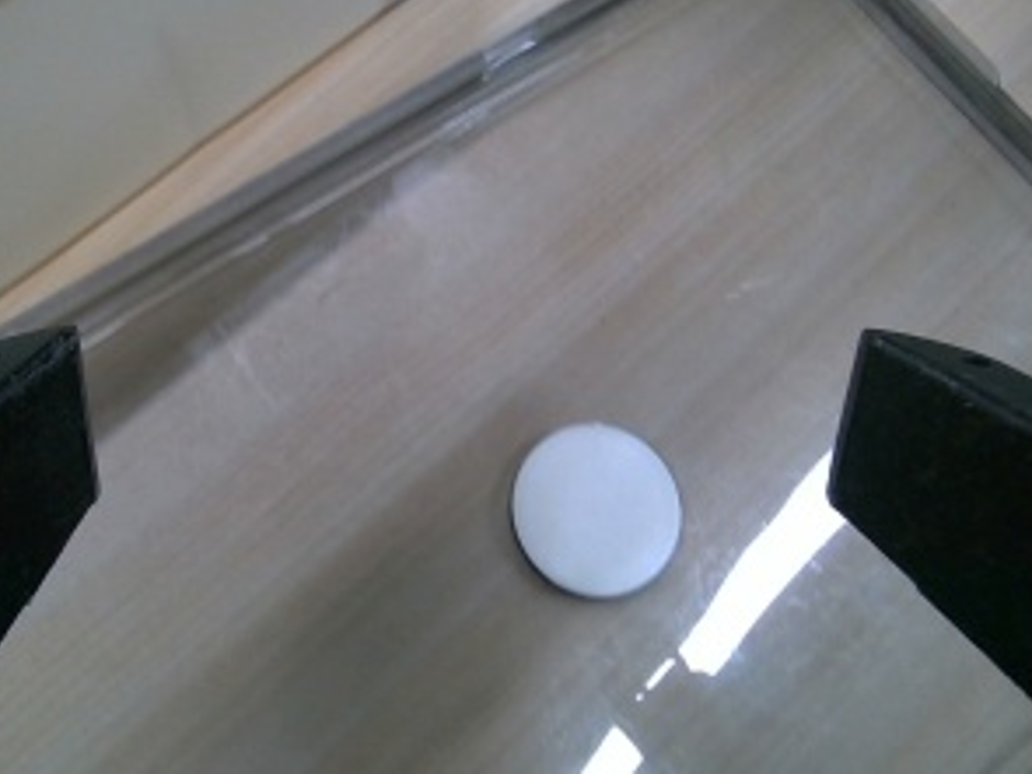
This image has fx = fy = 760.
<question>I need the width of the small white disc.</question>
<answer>Approx. 35mm</answer>
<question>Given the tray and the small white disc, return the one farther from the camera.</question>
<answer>The tray</answer>
